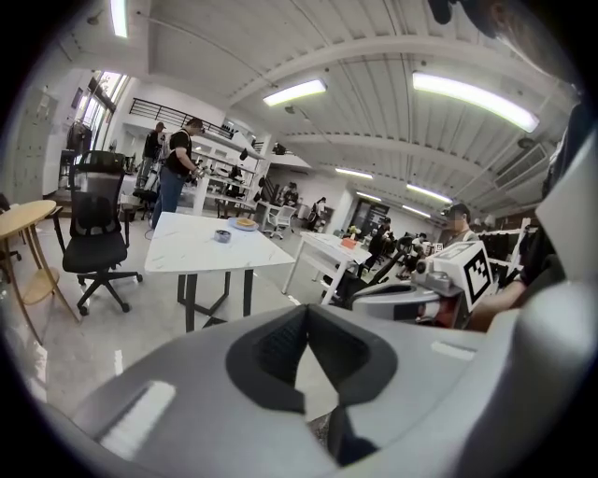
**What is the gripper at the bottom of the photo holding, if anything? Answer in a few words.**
Nothing, it's empty.

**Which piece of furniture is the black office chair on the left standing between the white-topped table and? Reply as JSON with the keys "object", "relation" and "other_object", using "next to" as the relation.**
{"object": "black office chair", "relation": "next to", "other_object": "wooden table"}

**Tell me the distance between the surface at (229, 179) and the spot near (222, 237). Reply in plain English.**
That's roughly 2.70 meters.

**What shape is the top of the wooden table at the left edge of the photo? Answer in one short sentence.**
The wooden table's top is round.

